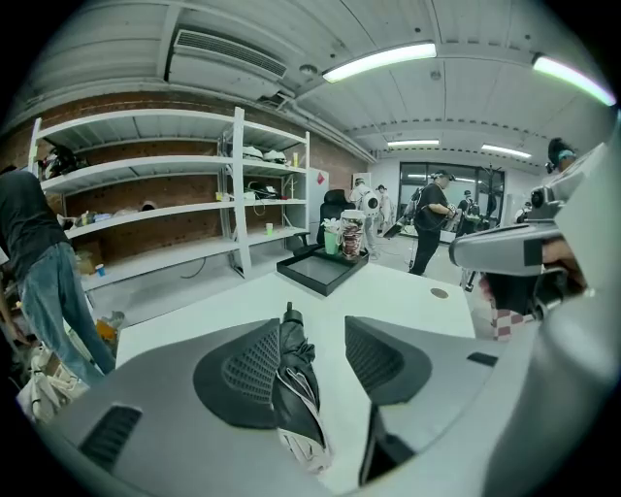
The point at 180,246 lies at roughly 4.3 ft from the camera.
Seen from the camera, of the point at 326,131 and the umbrella at 292,379 the further one is the point at 326,131.
From the lens, the point at 295,324 is about 0.8 ft away.
In this image, the depth of the point at 416,180 is roughly 13.4 ft.
Checking the point at 400,165 against the point at 193,222, the farther from the camera turns out to be the point at 400,165.
